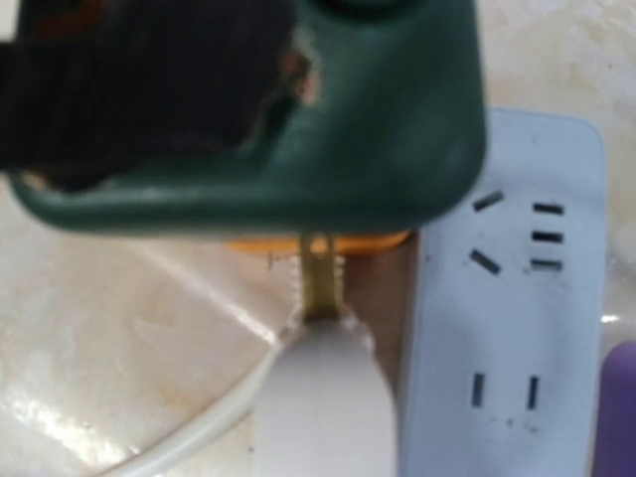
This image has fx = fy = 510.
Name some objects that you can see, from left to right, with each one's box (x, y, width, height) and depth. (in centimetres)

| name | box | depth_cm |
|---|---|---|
| white plug with cable | [98, 344, 187, 133] | 13.6 |
| white power strip | [401, 109, 205, 368] | 10.5 |
| purple object | [593, 343, 43, 134] | 11.5 |

